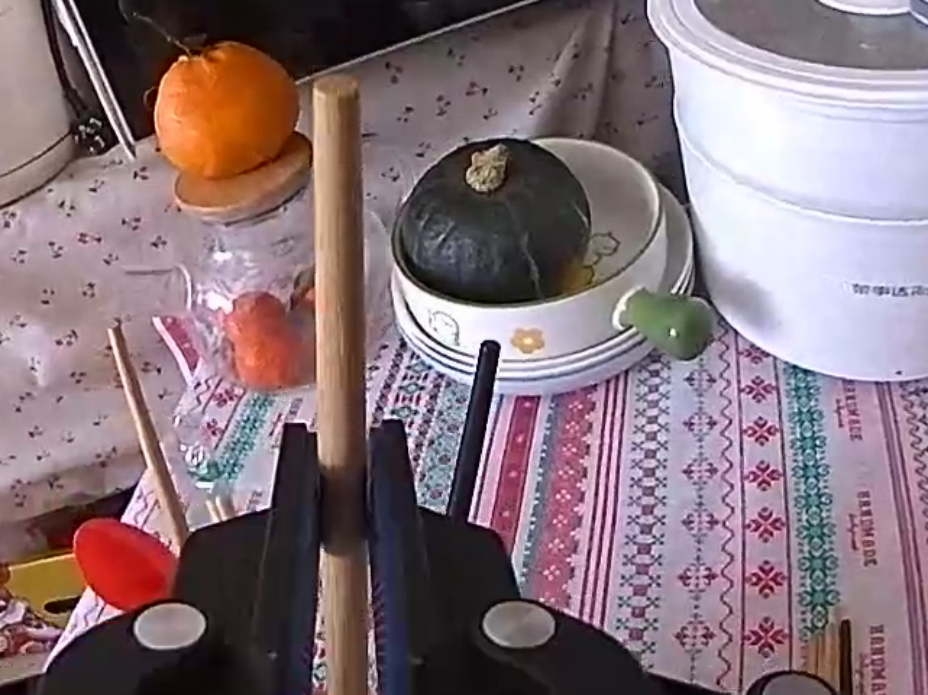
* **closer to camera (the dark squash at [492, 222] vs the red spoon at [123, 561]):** red spoon
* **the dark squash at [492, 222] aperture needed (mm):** 102
